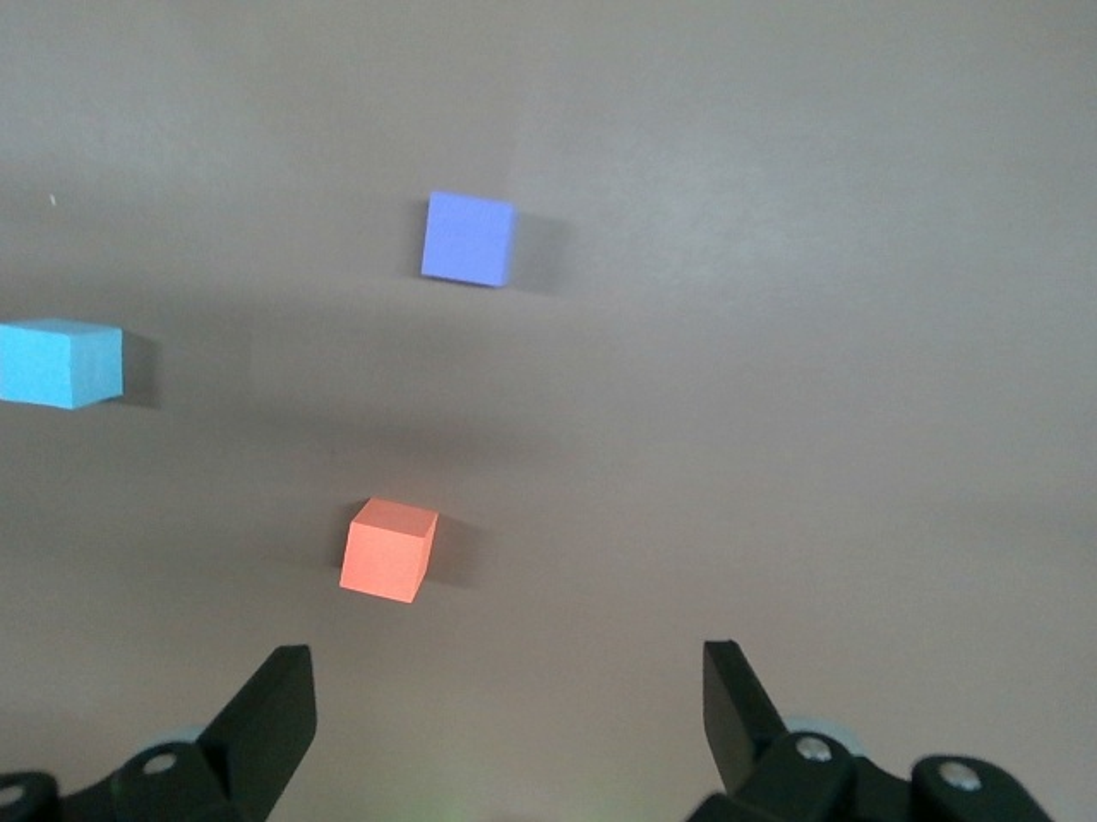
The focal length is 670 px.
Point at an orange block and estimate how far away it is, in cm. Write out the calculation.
Pixel: (389, 538)
Edges: (377, 595), (398, 504)
Size in pixels = √((398 - 377)² + (595 - 504)²) = 93 px
Physical size ≈ 8.0 cm
Depth = focal length · physical size / size in pixels = 670 · 8.0 / 93 = 57.6 cm
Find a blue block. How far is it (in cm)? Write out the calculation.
Pixel: (470, 230)
Edges: (462, 282), (474, 197)
Size in pixels = √((474 - 462)² + (282 - 197)²) = 86 px
Physical size ≈ 6.1 cm
Depth = focal length · physical size / size in pixels = 670 · 6.1 / 86 = 47.5 cm
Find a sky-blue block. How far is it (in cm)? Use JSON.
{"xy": [62, 363], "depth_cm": 51.0}
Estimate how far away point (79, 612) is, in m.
0.633
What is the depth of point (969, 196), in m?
0.522
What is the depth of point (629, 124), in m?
0.517
